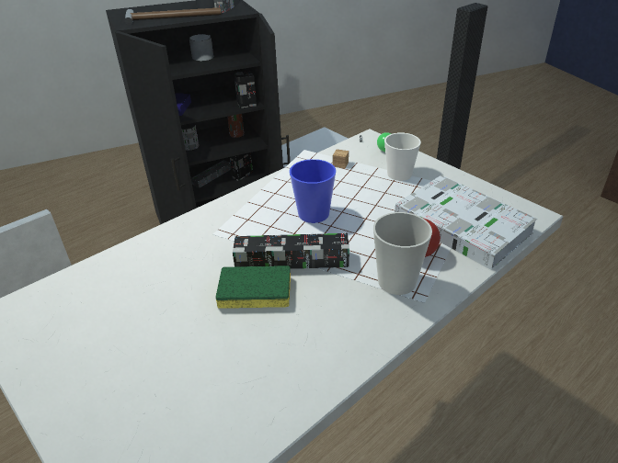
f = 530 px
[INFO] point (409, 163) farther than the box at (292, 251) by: 205 mm.
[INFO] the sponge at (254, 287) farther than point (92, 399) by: 122 mm.
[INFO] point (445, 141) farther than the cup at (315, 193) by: 1307 mm.
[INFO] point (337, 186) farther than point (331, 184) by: 143 mm.
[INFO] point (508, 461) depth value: 1577 mm.
